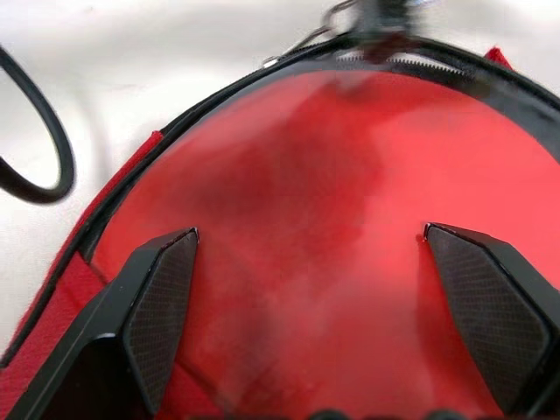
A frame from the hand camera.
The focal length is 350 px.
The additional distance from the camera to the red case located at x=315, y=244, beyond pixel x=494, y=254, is 1.1in.
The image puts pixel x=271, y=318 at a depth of 3.6in.
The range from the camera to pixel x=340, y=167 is 4.4in.
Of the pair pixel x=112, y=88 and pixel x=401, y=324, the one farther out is pixel x=112, y=88.
